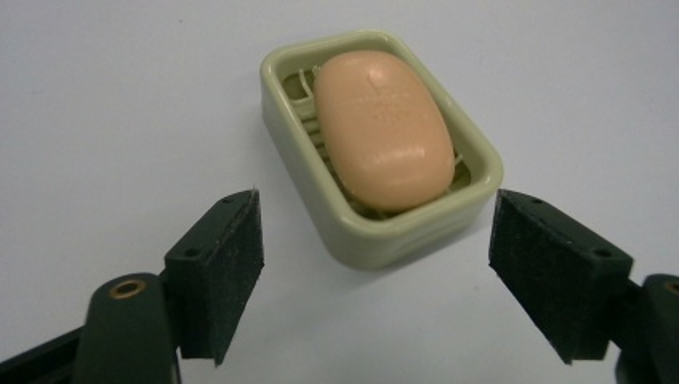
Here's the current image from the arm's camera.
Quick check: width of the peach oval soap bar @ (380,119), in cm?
Approximately 5.6cm
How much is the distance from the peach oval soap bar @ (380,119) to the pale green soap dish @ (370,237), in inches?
Approximately 2.1in
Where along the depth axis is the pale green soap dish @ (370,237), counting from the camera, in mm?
Approximately 137mm
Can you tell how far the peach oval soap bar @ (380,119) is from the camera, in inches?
Approximately 6.1in
